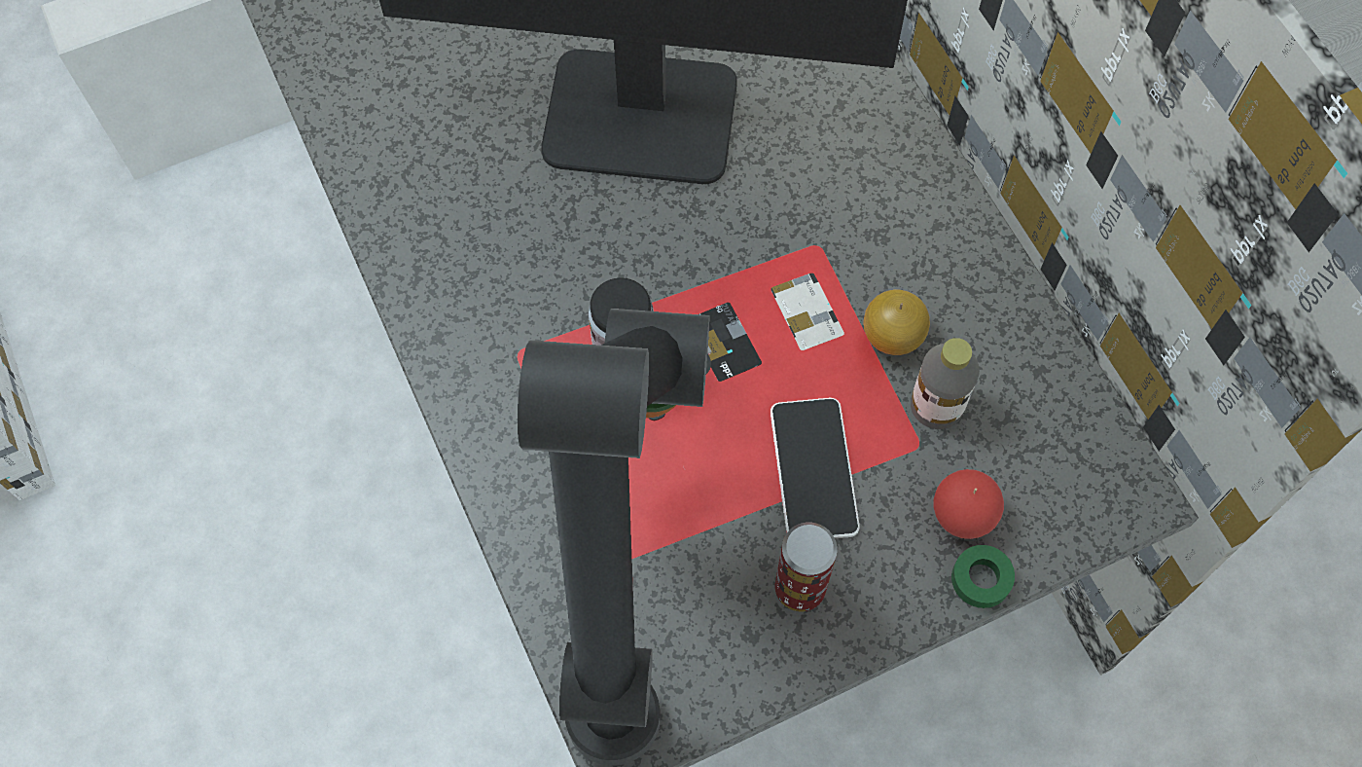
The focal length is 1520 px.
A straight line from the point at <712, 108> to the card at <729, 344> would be 0.31 metres long.
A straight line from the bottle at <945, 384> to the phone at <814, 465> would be 0.17 metres long.
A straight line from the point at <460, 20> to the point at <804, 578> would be 0.73 metres long.
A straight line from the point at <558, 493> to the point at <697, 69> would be 0.91 metres long.
